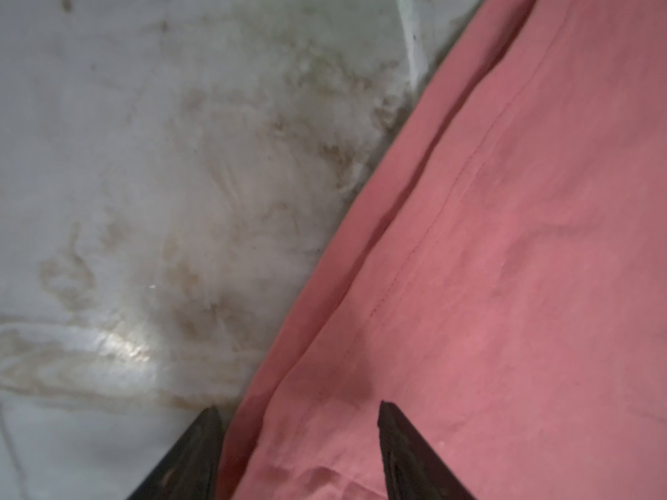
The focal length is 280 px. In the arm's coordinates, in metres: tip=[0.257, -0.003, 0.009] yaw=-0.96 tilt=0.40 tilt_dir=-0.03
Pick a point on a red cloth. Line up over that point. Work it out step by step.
Red cloth: at (500, 303)
Where the gripper would land: (296, 418)
Offset right in the image ≈ 0.082 m
Offset up in the image ≈ 0.032 m
Image right, in the arm's axes = (cos(yaw), sin(yaw)) = (cos(-0.96), sin(-0.96)) = (0.574, -0.819)
Image up, in the arm's axes = (-sin(yaw), cos(yaw)) = (0.819, 0.574)
Move = offset right * image right + offset up * image up = 0.082 * (0.574, -0.819) + 0.032 * (0.819, 0.574) = (0.073, -0.049) m
Target = tip + move = (0.257, -0.003) + (0.073, -0.049) = (0.330, -0.052) m
Length of the move = sqrt(0.073^2 + (-0.049)^2) = 0.088 m
Lined up before moving (within 0.02 m)? 0.088 >= 0.02, so no
